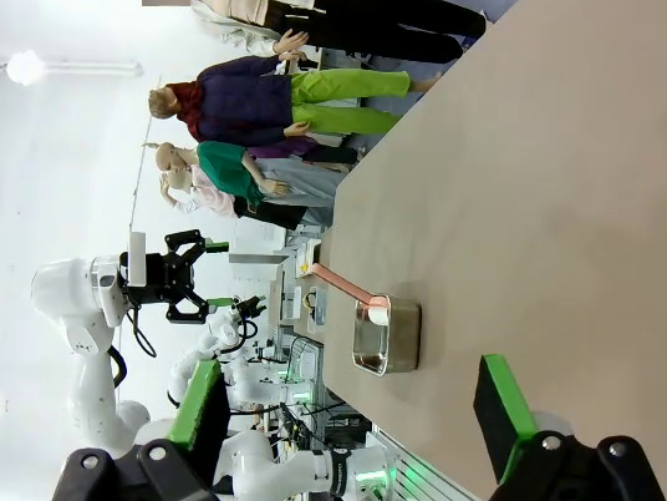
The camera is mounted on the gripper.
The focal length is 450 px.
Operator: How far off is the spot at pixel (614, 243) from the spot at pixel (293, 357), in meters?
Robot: 2.602 m
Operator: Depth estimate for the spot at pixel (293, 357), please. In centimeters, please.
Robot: 278.8 cm
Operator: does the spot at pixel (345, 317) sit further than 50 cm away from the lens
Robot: Yes
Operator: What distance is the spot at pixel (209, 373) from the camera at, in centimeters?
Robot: 15.6 cm
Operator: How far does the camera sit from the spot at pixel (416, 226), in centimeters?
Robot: 74.0 cm
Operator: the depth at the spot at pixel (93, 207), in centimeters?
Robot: 404.6 cm
